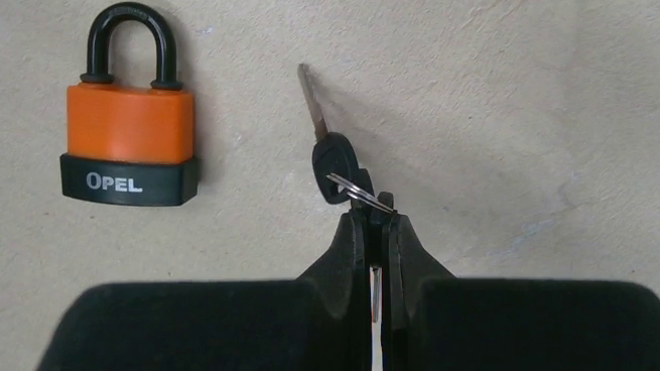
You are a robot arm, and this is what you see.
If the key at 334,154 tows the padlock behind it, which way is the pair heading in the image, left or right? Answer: Right
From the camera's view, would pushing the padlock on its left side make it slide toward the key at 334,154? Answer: Yes
